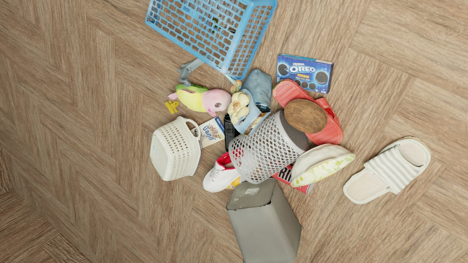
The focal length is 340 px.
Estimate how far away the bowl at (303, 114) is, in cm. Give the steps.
Edges: (284, 116), (326, 116)
Actual size across the line of sight ≈ 11.2 cm
Apparent size = 326 − 284 = 42 px
Depth = focal length × actual size / apparent size = 340 × 11.2 / 42 = 90.7 cm
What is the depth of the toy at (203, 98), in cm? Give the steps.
Edges: (175, 87), (228, 104)
Actual size across the line of sight ≈ 18.6 cm
Apparent size = √((228 − 175)² + (104 − 87)²) = 56 px
Depth = focal length × actual size / apparent size = 340 × 18.6 / 56 = 112.9 cm
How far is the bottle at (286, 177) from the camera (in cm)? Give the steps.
Edges: (273, 174), (309, 192)
Actual size across the line of sight ≈ 12.7 cm
Apparent size = √((309 − 273)² + (192 − 174)²) = 40 px
Depth = focal length × actual size / apparent size = 340 × 12.7 / 40 = 108.0 cm
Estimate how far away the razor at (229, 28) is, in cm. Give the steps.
Edges: (212, 19), (235, 33)
Actual size across the line of sight ≈ 7.7 cm
Apparent size = √((235 − 212)² + (33 − 19)²) = 27 px
Depth = focal length × actual size / apparent size = 340 × 7.7 / 27 = 97.0 cm
